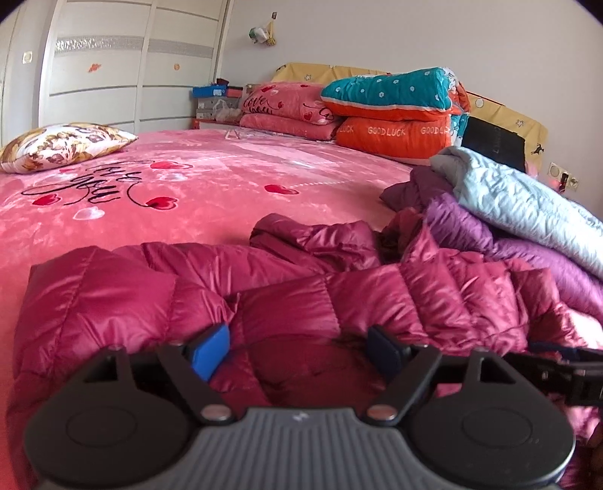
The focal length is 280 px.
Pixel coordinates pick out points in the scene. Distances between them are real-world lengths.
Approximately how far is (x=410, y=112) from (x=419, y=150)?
0.557 feet

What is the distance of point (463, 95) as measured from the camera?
3.524ft

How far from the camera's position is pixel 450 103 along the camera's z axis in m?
0.903

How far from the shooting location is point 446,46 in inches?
45.85

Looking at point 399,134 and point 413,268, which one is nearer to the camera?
point 413,268

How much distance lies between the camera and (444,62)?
122.2 cm

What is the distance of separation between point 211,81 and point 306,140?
1638mm

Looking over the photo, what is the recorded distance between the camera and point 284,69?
1.745 meters

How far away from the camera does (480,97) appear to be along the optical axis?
46.24 inches

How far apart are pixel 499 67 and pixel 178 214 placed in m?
1.883

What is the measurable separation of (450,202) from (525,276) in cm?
14.8

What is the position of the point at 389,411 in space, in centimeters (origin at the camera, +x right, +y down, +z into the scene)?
(2.2, 3.7, 6.0)

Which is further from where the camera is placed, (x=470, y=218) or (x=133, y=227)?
(x=470, y=218)

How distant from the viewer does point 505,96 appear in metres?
1.098

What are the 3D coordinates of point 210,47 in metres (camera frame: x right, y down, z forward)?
(-0.830, -1.989, 1.933)

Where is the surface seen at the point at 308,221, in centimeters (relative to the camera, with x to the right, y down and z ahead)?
(1.1, -5.0, 33.9)

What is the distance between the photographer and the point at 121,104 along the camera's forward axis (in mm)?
1562

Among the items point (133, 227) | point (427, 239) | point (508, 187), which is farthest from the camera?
point (508, 187)

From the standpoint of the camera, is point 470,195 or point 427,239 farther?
point 470,195

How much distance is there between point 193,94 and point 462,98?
83.71 inches

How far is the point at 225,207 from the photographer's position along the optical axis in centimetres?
33.4

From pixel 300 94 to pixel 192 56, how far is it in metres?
1.431

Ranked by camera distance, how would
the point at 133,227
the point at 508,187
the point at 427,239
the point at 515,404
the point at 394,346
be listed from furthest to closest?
the point at 508,187 > the point at 133,227 > the point at 427,239 > the point at 394,346 > the point at 515,404
